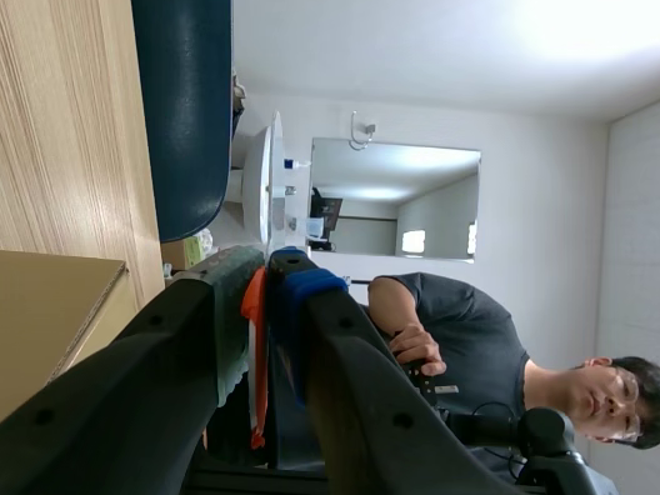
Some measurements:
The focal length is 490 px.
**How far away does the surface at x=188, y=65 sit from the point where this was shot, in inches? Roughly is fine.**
About 21 in

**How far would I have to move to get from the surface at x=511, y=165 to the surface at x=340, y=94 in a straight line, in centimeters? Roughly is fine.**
About 101 cm

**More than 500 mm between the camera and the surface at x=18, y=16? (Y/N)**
N

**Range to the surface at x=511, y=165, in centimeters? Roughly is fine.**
About 270 cm

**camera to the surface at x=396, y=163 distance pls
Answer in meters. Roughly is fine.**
About 2.81 m

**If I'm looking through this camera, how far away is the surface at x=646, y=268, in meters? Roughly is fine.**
About 2.39 m

